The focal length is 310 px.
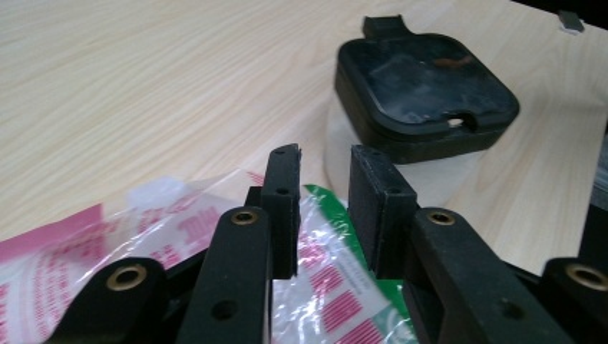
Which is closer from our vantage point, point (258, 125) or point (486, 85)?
point (486, 85)

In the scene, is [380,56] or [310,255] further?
[380,56]

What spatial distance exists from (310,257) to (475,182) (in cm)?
15.0

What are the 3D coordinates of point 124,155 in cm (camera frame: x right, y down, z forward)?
(-12.9, -1.2, 22.2)

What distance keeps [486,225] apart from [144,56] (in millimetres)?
322

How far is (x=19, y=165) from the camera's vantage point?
21.2 cm

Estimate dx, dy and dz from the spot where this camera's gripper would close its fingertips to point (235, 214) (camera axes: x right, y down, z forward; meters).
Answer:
(-0.027, 0.008, -0.035)

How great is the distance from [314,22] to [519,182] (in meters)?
0.26

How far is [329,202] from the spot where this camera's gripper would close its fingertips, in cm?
4.3

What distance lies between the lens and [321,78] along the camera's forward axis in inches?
11.37

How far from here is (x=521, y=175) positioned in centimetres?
23.0

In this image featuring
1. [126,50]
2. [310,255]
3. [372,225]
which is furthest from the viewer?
[126,50]

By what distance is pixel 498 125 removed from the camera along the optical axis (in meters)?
0.14

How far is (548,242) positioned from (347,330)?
0.16 meters

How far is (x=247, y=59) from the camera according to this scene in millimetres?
300

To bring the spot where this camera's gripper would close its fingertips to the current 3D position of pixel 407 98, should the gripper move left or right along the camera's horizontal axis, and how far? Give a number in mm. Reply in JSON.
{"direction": "right", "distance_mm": 38}

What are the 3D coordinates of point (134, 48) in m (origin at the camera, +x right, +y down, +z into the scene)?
(-0.167, -0.122, 0.303)

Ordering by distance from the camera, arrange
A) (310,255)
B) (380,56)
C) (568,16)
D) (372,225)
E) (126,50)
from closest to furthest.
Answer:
(372,225) < (310,255) < (380,56) < (126,50) < (568,16)

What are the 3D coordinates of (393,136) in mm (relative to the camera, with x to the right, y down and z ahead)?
(38, -15, 131)

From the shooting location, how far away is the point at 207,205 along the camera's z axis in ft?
0.48

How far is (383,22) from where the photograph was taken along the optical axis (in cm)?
17.9

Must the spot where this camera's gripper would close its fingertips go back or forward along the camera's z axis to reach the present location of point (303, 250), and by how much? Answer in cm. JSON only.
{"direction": "forward", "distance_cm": 3.0}

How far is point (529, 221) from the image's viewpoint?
0.677 feet

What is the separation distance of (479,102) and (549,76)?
0.795 ft

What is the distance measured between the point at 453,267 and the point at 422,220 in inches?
0.65

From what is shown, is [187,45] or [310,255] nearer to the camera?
[310,255]

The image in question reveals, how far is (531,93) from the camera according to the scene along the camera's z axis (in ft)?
0.96
